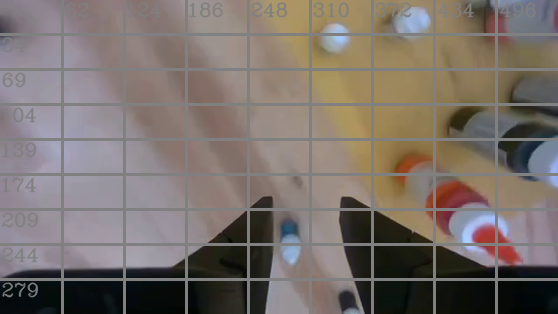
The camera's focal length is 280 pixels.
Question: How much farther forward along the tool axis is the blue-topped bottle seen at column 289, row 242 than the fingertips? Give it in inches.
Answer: The approach depth from the fingertips to the blue-topped bottle seen at column 289, row 242 is about 4.5 inches.

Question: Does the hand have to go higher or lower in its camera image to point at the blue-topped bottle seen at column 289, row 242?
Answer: Judging by the wrist camera, the tool tip reaches alignment with the blue-topped bottle seen at column 289, row 242 by moving down.

